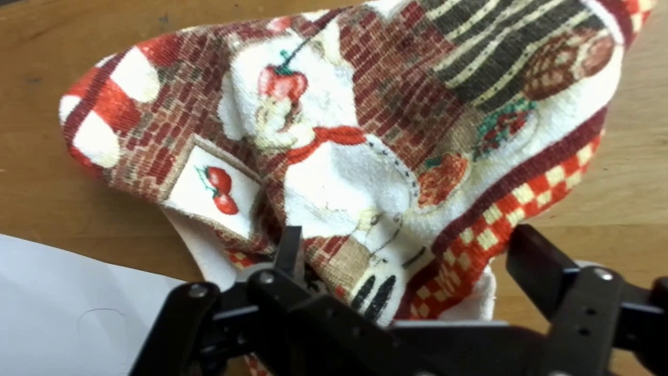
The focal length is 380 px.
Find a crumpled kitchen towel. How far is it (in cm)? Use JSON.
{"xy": [323, 177], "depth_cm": 20.2}
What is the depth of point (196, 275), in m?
0.285
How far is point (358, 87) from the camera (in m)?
0.199
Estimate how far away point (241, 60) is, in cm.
20.2
